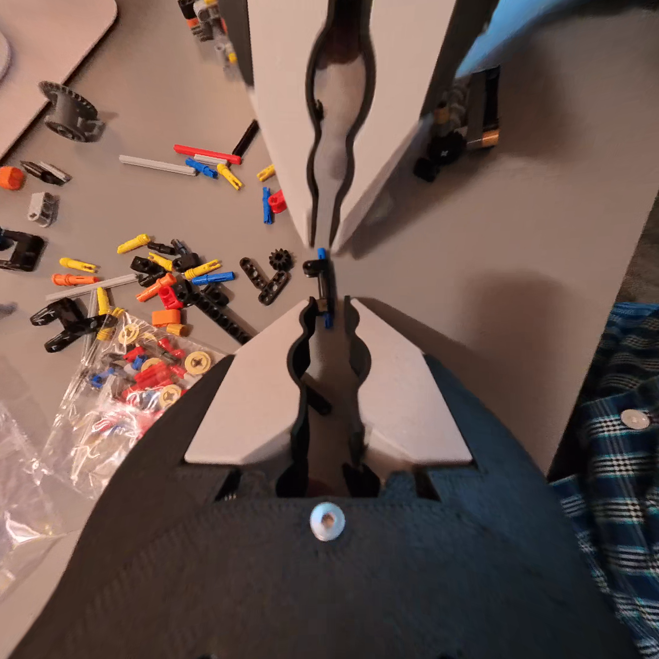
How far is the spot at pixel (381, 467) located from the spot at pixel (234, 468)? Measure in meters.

about 0.035 m

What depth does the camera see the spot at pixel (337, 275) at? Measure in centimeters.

about 16.5 cm

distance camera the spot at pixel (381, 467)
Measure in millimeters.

about 70 mm

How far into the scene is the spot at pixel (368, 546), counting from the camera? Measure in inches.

about 1.8 in

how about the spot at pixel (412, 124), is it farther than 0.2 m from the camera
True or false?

false

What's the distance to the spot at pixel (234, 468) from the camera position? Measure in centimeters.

about 6.2 cm

